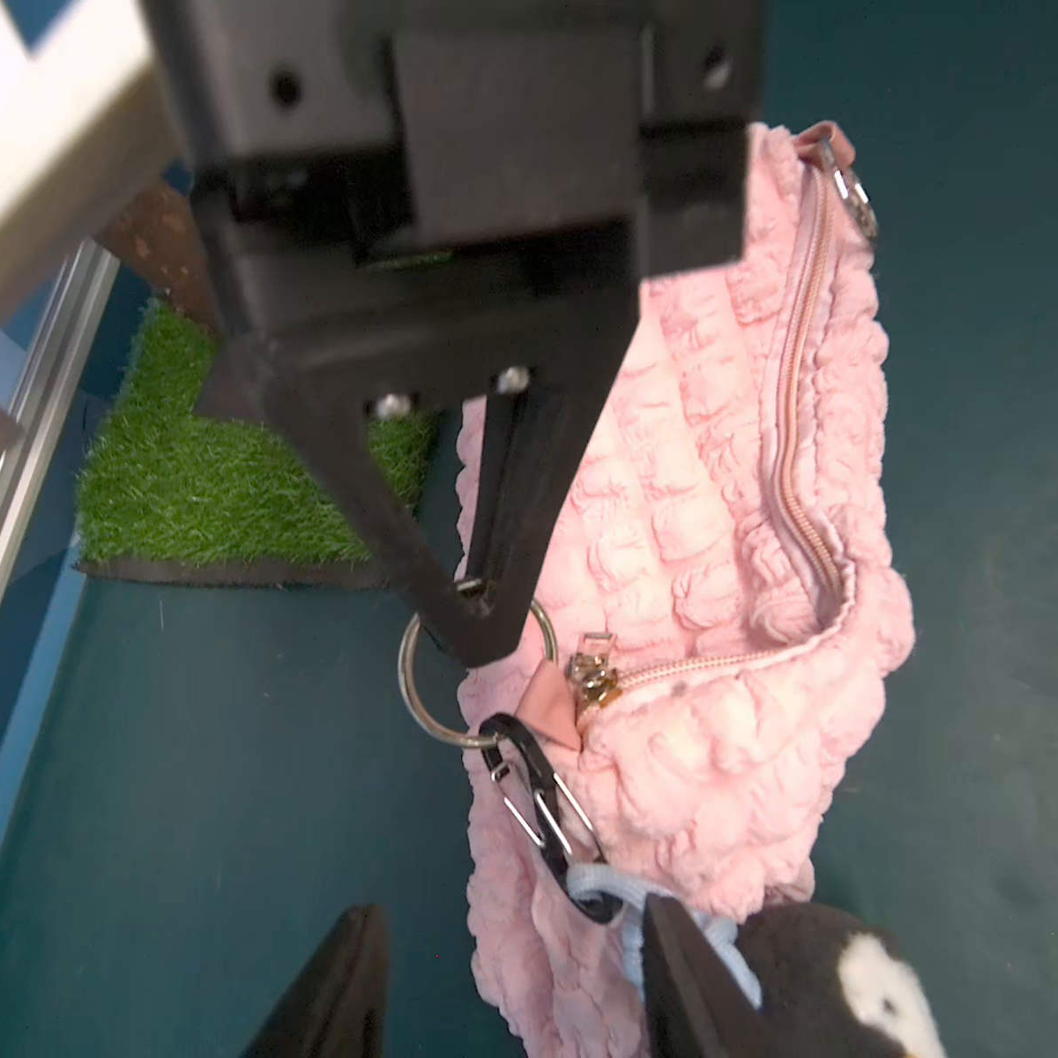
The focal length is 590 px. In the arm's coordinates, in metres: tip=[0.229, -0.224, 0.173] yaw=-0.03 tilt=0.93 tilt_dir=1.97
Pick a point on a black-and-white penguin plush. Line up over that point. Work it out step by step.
Black-and-white penguin plush: pixel (845, 1004)
Spot straight below the gripper: (629, 862)
Gap right in the picture ~ 0.042 m
Gap up in the picture ~ -0.026 m
Picture right, in the arm's axes = (cos(yaw), sin(yaw)) = (cos(-0.03), sin(-0.03)) = (1.000, -0.030)
Picture up, in the arm's axes = (-sin(yaw), cos(yaw)) = (0.030, 1.000)
Move = gap right * picture right + gap up * picture up = 0.042 * (1.000, -0.030) + (-0.026) * (0.030, 1.000) = (0.041, -0.027) m
Target = tip + move = (0.229, -0.224) + (0.041, -0.027) = (0.270, -0.251) m
Distance to move = sqrt(0.041**2 + (-0.027)**2) = 0.049 m
Lined up before moving (within 0.02 m)? 0.049 >= 0.02, so no
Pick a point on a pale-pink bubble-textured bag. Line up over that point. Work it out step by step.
Pale-pink bubble-textured bag: pixel (721, 545)
Spot straight below the gripper: (629, 862)
Gap right in the picture ~ 0.027 m
Gap up in the picture ~ 0.079 m
Picture right, in the arm's axes = (cos(yaw), sin(yaw)) = (cos(-0.03), sin(-0.03)) = (1.000, -0.030)
Picture up, in the arm's axes = (-sin(yaw), cos(yaw)) = (0.030, 1.000)
Move = gap right * picture right + gap up * picture up = 0.027 * (1.000, -0.030) + 0.079 * (0.030, 1.000) = (0.029, 0.078) m
Target = tip + move = (0.229, -0.224) + (0.029, 0.078) = (0.258, -0.146) m
Distance to move = sqrt(0.029**2 + 0.078**2) = 0.083 m
Lined up before moving (within 0.02 m)? 0.083 >= 0.02, so no
